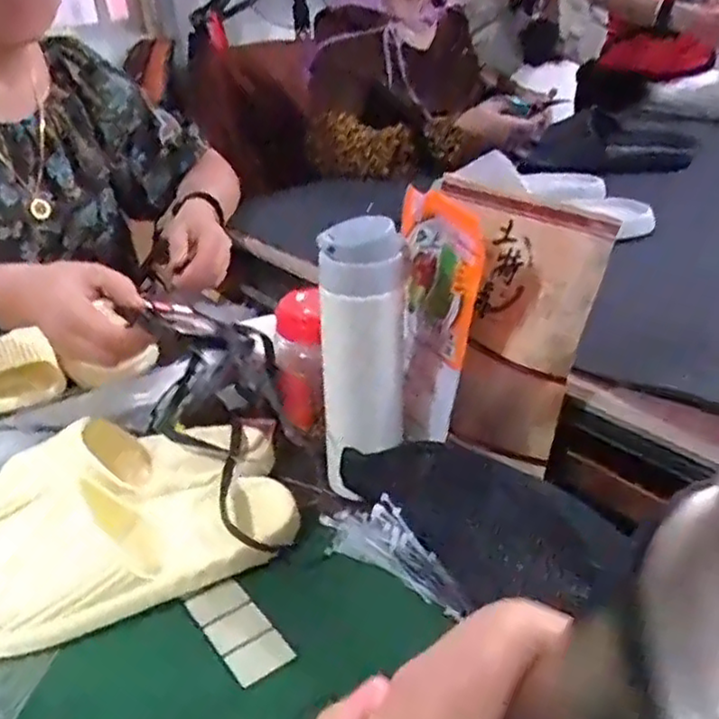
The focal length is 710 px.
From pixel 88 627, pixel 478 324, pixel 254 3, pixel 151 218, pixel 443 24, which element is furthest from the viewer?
pixel 254 3

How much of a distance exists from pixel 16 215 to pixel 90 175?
0.118 m

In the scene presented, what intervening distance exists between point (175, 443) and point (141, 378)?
0.575 feet

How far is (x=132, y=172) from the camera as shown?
3.293ft

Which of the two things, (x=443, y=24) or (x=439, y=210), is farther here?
(x=443, y=24)

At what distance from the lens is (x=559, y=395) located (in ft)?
1.741

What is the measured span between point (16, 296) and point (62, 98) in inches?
16.18

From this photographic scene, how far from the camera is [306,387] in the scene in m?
0.631

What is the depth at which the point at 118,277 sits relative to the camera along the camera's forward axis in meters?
0.617

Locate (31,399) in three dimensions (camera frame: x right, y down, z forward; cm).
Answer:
(-33.9, 4.2, 73.2)

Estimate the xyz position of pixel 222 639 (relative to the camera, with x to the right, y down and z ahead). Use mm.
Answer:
(-92, 188, 475)

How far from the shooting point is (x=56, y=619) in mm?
466

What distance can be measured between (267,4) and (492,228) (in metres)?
2.334

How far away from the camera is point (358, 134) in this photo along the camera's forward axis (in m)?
1.105

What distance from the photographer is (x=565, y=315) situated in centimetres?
49.9

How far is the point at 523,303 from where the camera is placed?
0.547 metres

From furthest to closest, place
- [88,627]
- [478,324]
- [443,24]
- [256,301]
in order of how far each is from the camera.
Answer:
[443,24], [256,301], [478,324], [88,627]

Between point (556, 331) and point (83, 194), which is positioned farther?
point (83, 194)

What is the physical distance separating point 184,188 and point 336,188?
0.351m

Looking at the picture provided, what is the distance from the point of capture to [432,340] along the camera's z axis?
57.1 centimetres

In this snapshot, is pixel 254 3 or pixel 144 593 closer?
pixel 144 593

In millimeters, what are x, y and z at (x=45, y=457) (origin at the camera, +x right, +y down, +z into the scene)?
(-250, 78, 565)

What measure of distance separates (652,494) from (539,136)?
0.906 m
